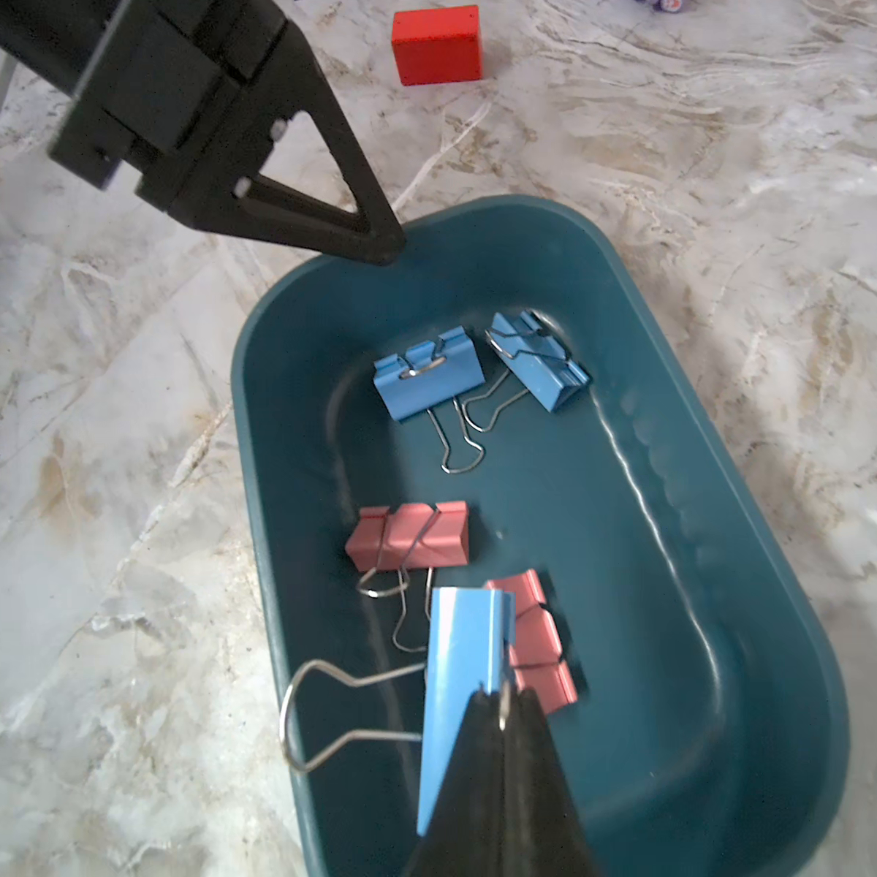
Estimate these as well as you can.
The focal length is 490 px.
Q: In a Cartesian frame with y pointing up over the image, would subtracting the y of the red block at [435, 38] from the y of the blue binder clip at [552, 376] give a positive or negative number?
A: negative
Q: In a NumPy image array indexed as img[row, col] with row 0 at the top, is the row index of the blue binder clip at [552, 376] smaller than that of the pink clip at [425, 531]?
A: yes
